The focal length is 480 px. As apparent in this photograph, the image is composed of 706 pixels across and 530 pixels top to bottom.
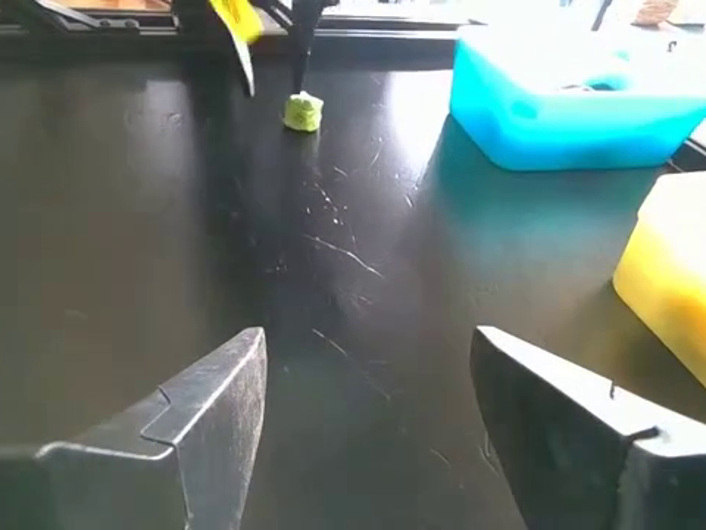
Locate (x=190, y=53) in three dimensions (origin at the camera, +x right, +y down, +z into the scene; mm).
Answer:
(-157, -203, 452)

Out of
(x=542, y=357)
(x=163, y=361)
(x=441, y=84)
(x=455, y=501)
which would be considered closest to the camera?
(x=542, y=357)

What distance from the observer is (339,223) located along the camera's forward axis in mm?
300

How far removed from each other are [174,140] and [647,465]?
351mm

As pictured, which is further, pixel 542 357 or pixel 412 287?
pixel 412 287

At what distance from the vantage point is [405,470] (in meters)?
0.19

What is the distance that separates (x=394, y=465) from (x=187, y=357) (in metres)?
0.10

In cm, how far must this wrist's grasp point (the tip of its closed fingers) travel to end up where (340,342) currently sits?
12.5

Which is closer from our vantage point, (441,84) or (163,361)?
(163,361)

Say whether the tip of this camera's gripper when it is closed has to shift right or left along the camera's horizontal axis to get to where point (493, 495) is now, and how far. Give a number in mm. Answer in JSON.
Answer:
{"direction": "right", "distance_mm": 50}

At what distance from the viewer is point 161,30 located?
443 millimetres

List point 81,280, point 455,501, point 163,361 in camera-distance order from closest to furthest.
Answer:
point 455,501, point 163,361, point 81,280

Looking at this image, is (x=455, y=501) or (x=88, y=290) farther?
(x=88, y=290)

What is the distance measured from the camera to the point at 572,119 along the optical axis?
344mm

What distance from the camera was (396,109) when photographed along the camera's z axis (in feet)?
1.42

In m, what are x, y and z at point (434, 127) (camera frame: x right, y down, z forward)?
(0.069, -0.118, 0.414)

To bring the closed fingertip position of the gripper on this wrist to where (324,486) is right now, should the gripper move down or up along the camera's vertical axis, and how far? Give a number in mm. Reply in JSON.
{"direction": "down", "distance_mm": 66}

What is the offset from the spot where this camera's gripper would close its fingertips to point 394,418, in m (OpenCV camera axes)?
(0.012, 0.047, 0.098)

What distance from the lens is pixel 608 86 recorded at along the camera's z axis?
1.536ft

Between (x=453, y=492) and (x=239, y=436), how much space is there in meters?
0.14

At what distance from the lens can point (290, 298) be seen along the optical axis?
0.25m

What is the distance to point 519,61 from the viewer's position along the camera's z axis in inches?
17.40

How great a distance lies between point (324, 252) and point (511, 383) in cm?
19.8

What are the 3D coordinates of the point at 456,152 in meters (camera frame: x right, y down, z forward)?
(0.083, -0.090, 0.388)

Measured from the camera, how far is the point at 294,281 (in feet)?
0.85

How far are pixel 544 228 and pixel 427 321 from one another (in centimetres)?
13.0

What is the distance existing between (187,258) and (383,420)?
13.5cm
